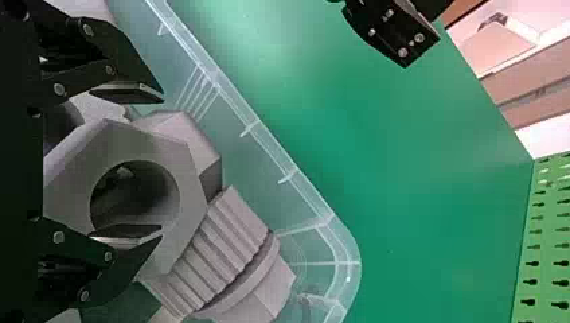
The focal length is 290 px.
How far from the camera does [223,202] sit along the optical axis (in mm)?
227

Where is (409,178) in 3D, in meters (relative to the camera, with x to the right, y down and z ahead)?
(0.230, 0.026, 0.541)

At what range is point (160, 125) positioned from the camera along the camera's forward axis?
0.752ft

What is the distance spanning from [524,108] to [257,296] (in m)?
1.774

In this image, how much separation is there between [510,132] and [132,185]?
1.038 meters

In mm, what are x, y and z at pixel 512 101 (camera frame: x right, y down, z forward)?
(1254, -346, 1588)

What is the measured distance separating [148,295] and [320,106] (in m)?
0.356

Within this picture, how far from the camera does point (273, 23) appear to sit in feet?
1.600

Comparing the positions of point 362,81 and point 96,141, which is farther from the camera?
point 362,81

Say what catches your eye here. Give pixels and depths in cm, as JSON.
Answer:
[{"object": "flange", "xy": [231, 229], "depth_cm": 22.1}]

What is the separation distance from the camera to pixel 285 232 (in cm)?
27.6

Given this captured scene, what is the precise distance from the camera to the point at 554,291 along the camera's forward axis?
561mm

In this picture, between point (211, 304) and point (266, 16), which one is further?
point (266, 16)

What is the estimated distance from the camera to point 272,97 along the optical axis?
0.436 m

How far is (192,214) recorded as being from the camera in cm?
17.2

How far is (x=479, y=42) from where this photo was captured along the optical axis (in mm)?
2204

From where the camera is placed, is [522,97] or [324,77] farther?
[522,97]

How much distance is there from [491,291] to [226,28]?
68.4cm
